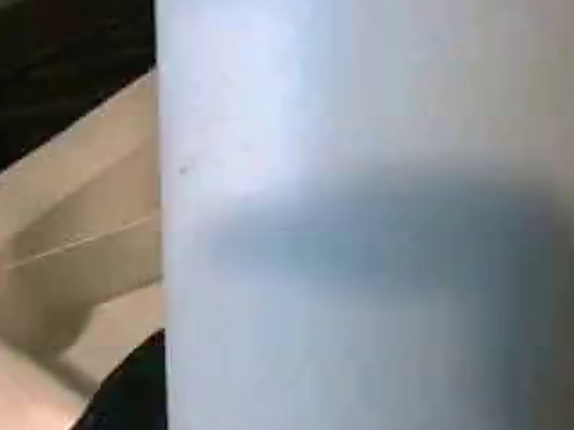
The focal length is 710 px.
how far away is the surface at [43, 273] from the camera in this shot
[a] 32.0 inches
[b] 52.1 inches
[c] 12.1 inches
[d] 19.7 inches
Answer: c
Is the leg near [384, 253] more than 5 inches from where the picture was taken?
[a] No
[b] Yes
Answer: a
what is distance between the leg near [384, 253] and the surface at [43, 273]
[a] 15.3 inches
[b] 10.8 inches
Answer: b
